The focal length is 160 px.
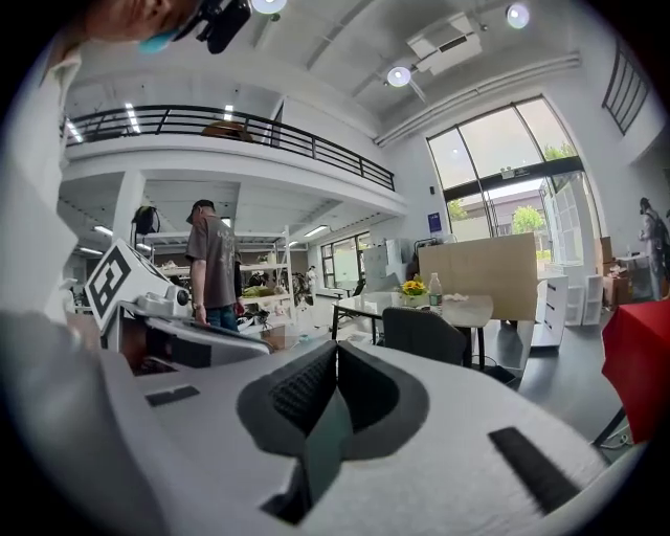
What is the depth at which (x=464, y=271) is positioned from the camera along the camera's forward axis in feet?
3.670

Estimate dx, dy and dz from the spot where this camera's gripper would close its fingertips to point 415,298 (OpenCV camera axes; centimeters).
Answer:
(51.6, 18.5, 84.2)

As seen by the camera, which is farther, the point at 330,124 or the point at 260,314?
the point at 330,124

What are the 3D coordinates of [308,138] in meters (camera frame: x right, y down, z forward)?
(-0.593, -2.591, 2.790)

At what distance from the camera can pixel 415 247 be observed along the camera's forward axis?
392.7cm

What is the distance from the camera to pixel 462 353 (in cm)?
56.4

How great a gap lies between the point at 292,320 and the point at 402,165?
4.908 metres

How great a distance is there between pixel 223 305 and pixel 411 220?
14.518ft

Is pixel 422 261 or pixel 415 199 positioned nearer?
pixel 422 261

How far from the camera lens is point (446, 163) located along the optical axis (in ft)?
10.570

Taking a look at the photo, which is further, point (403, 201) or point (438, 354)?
point (403, 201)

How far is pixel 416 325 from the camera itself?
0.661 m

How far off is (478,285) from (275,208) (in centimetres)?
410.7

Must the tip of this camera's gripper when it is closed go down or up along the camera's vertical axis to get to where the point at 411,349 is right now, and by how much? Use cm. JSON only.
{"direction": "down", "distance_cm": 39.9}

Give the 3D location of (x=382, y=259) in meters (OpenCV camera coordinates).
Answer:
(1.293, -0.087, 4.332)

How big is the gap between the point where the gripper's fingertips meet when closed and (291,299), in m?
2.207

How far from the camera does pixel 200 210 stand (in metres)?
1.056

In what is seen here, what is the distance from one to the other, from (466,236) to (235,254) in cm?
442.9

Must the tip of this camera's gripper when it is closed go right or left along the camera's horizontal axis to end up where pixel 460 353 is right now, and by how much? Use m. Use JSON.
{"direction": "right", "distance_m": 0.580}

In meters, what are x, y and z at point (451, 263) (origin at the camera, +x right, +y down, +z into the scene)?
(1.004, 0.010, 1.201)

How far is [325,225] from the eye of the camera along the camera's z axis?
15.323ft

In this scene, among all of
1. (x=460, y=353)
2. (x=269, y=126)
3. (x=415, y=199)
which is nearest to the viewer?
(x=460, y=353)

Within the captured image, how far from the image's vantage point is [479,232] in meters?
2.858

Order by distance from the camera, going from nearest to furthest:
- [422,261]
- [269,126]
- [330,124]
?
[422,261] < [269,126] < [330,124]

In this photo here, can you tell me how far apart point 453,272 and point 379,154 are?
4.579 m

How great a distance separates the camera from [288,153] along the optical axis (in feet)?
6.833

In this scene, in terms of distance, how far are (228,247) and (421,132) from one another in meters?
5.368
